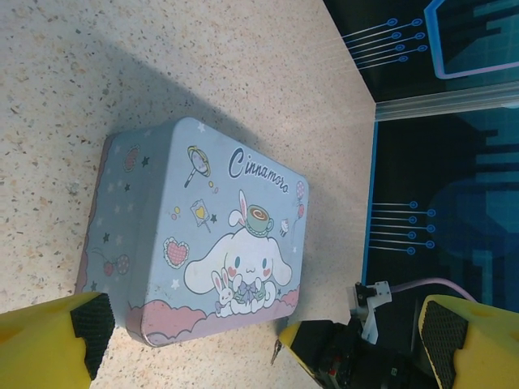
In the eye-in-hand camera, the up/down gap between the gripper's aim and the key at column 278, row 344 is 11.4in down.
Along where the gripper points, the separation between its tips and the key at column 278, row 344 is 8.3in.
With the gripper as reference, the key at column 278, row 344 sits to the right.
